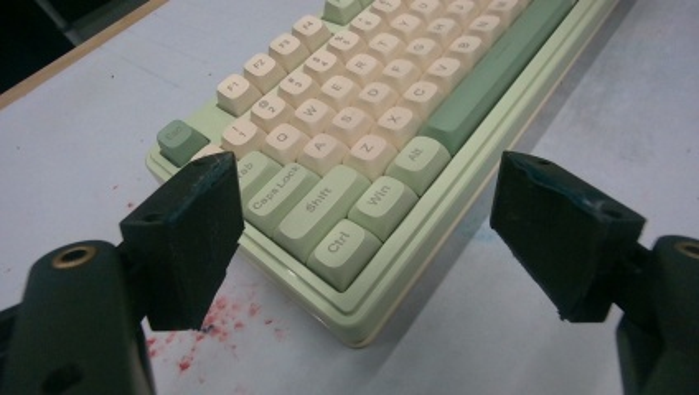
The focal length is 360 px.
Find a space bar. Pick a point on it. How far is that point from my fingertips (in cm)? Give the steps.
Where the fingertips would meet: at (365, 182), depth ≈ 10.8 cm
Space bar: at (450, 127), depth ≈ 14.4 cm
Ahead = object depth - fingertip depth = 14.4 - 10.8 = 3.6 cm
Right of the fingertips ≈ 3.6 cm
Down from the fingertips ≈ -2.4 cm
Distance = √(ahead² + right² + down²) = √(3.6² + 3.6² + (-2.4)²) = 5.6 cm
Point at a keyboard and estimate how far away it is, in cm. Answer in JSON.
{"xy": [368, 119], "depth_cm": 15.8}
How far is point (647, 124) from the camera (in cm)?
15.7
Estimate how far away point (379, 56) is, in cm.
18.2
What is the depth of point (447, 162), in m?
0.144
